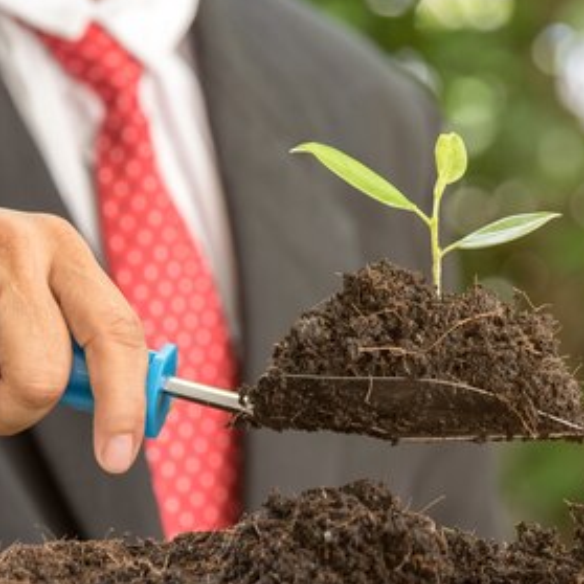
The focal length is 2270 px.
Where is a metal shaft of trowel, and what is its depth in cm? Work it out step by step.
Location: (206, 394)
Opposite edges: (164, 384), (250, 409)
Apparent size = sqrt((250 - 164)**2 + (409 - 384)**2) = 90 px
Actual size ~ 3.1 cm
Distance from the camera = focal length * actual size / apparent size = 2270 * 3.1 / 90 = 78.2 cm
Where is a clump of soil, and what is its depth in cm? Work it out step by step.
Location: (421, 367)
Opposite edges: (275, 354), (576, 379)
Apparent size = sqrt((576 - 275)**2 + (379 - 354)**2) = 302 px
Actual size ~ 10.1 cm
Distance from the camera = focal length * actual size / apparent size = 2270 * 10.1 / 302 = 75.9 cm
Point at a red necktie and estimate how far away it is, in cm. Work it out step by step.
Location: (160, 287)
Opposite edges: (93, 24), (218, 526)
Apparent size = sqrt((218 - 93)**2 + (526 - 24)**2) = 517 px
Actual size ~ 26.9 cm
Distance from the camera = focal length * actual size / apparent size = 2270 * 26.9 / 517 = 118.1 cm
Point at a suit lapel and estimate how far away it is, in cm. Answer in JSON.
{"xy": [11, 185], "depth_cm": 111.8}
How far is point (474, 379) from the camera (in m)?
0.748
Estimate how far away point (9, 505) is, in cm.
112.5
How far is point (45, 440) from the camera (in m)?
1.124
